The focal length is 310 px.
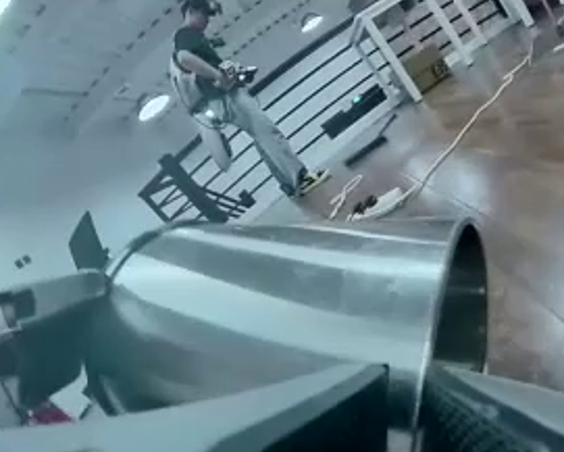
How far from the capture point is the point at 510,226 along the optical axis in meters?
0.397

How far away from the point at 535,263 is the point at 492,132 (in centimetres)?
56.9

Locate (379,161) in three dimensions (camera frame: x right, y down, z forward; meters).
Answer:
(0.434, -0.298, 1.363)

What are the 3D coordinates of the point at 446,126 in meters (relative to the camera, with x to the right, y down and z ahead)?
(0.618, -0.398, 1.057)

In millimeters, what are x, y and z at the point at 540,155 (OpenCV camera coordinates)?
(492, -141, 455)

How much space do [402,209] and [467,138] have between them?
1.100ft

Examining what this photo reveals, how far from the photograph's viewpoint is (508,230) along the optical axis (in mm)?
395

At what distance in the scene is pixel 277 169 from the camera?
7.225 feet

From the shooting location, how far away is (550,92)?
0.600 m

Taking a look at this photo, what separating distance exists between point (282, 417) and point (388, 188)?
0.980m

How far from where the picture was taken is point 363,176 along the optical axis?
138.0 centimetres

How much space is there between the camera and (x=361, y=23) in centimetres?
197.5

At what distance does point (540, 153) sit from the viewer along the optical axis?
46.1 cm

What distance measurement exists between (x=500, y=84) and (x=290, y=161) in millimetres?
1442

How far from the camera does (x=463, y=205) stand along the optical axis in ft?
1.823

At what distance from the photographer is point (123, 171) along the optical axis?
5145 mm

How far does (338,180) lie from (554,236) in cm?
143.3

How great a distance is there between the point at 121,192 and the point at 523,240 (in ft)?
17.503
